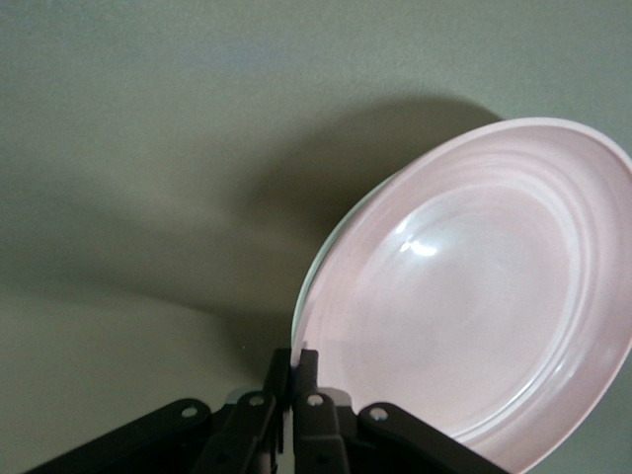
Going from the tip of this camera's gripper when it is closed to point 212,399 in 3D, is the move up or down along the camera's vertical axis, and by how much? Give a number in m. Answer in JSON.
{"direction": "down", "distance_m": 0.029}

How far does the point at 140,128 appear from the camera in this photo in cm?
16.0

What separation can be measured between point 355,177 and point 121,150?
105mm

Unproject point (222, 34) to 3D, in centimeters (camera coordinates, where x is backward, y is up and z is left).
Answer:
(-15.2, 8.3, 3.9)

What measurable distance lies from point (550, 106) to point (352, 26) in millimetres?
110

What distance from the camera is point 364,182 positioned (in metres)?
0.188

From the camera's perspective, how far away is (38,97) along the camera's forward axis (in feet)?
0.486

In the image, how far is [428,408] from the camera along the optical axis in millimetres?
213

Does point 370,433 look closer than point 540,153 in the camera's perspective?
Yes

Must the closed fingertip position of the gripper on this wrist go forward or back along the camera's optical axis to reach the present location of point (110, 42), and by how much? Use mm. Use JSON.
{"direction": "back", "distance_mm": 18}

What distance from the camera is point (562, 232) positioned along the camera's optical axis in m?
0.197

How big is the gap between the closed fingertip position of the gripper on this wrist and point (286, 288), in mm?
54

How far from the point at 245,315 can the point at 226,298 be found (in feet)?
0.047

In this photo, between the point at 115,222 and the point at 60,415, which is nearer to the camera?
the point at 115,222

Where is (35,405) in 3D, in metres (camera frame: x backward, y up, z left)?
(-0.201, -0.087, 0.151)

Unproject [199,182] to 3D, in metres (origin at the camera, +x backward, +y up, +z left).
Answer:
(-0.173, 0.027, 0.054)

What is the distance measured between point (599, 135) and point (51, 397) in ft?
0.986

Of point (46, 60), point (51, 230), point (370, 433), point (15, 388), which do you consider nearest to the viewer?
point (370, 433)

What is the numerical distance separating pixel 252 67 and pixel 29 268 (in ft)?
0.443

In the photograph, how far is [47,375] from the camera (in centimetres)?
19.6

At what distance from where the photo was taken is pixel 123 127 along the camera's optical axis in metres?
0.158

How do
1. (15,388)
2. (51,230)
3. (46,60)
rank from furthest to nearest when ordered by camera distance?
1. (15,388)
2. (51,230)
3. (46,60)

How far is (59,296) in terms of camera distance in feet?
0.593

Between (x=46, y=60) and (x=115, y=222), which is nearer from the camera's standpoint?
(x=46, y=60)

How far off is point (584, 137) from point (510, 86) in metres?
0.044

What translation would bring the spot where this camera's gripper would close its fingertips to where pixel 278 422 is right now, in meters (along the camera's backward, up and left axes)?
(0.035, 0.001, 0.003)

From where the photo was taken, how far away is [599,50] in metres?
0.185
